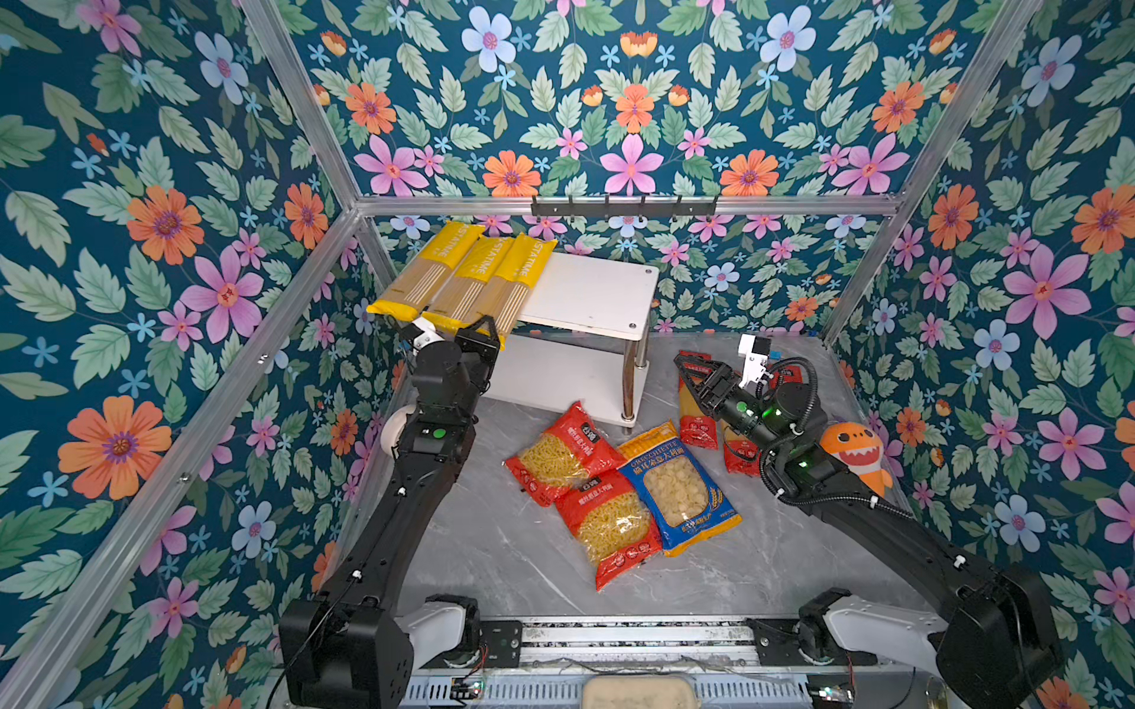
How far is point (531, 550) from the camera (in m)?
0.871
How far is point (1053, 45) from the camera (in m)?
0.653
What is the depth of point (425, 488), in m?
0.510
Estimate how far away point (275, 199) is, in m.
0.750
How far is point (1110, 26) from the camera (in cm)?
57.8
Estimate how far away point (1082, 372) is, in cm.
61.6
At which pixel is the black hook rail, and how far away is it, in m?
(707, 209), 0.937 m
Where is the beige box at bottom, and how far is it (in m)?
(599, 691), 0.674 m
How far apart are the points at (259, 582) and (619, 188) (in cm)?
99.5
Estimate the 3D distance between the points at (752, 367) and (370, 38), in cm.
83.2
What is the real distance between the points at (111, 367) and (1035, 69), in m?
1.345
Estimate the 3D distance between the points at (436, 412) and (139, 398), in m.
0.352
